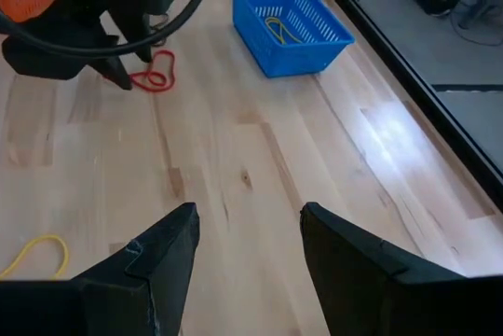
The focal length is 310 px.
(1) How far are the fingers' ends from the blue basket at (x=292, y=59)? Use inches. Roughly is fine. Digits only.
Solution: 12
